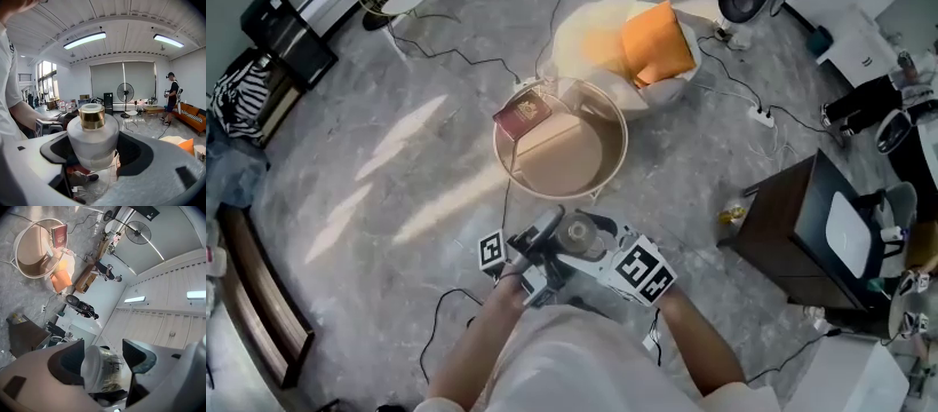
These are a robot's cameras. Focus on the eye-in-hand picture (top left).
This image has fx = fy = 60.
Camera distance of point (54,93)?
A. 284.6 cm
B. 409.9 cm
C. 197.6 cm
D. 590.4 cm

B.

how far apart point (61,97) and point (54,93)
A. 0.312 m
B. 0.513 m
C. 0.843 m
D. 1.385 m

D.

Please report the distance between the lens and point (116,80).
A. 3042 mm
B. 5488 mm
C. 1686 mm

A.

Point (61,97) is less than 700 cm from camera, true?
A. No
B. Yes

B.

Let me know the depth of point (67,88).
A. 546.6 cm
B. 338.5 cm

B.

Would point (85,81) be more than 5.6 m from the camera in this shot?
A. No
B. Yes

A.

